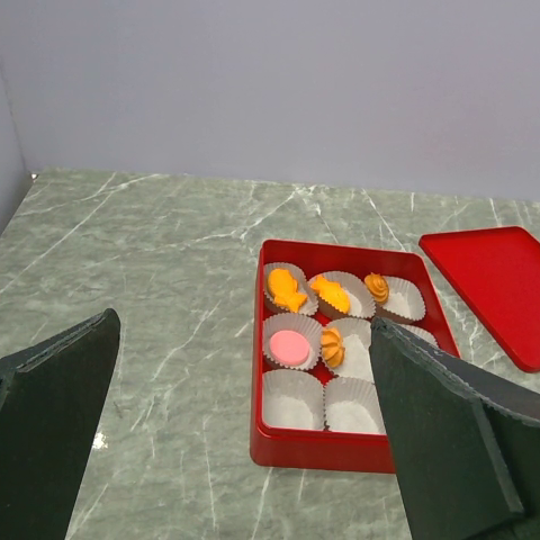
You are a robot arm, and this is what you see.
Operator: Should the jaws be shifted right to match up with the pink cookie?
[1] No
[2] Yes
Robot: 2
Operator: distance gripper fingertips→the red box at [276, 447]?
[1] 121 mm
[2] 29 mm
[3] 250 mm
[4] 59 mm
Robot: 3
Operator: how far till the fingertips are even with the pink cookie
[1] 165 mm
[2] 251 mm
Robot: 1
